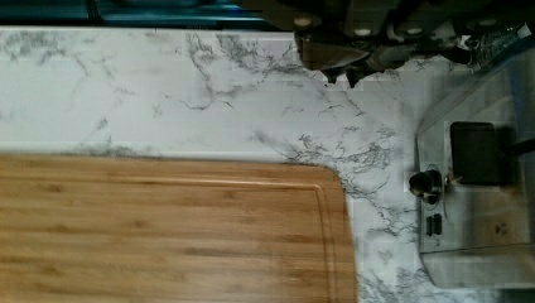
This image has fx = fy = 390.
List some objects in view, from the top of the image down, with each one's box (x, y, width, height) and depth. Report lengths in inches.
- stainless steel toaster: [411, 48, 124, 240]; 9.2 in
- wooden cutting board: [0, 155, 356, 148]; 13.6 in

